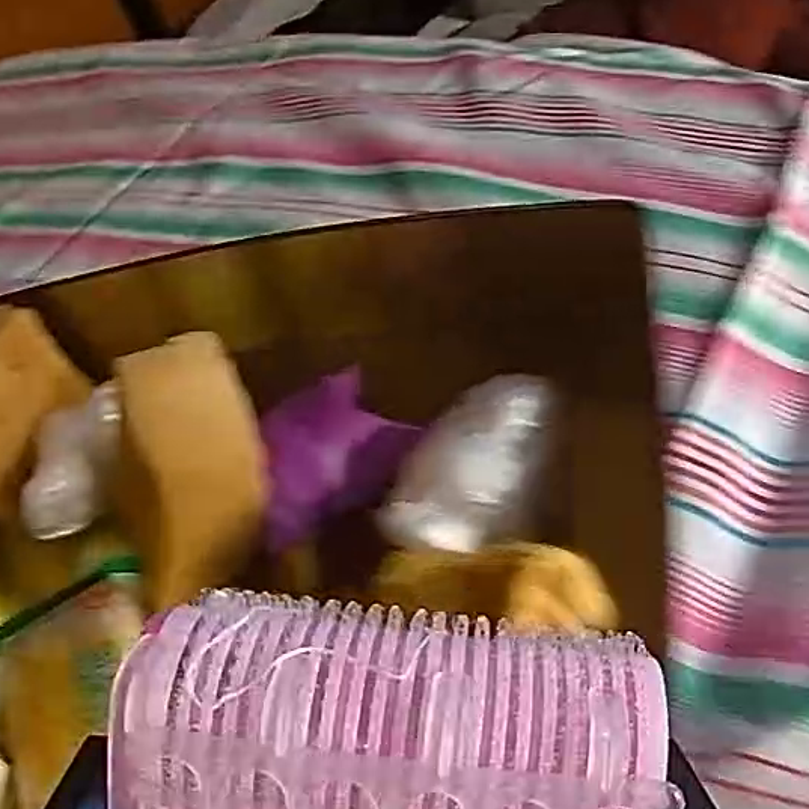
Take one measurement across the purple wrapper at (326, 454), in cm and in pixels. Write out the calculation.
Actual span ≈ 4.5 cm
Edge pixels: (294, 392), (357, 514)
Span in the image = √((357 - 294)² + (514 - 392)²) = 137 px
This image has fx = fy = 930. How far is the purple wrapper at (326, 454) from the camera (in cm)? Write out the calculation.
Distance = focal length · actual span / span in the image = 930 · 4.5 / 137 = 30.5 cm
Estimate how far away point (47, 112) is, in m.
0.634
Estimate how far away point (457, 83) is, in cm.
46.0
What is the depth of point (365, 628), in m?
0.114
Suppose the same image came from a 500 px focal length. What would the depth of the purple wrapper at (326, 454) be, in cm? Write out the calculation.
Distance = focal length · actual span / span in the image = 500 · 4.5 / 137 = 16.4 cm
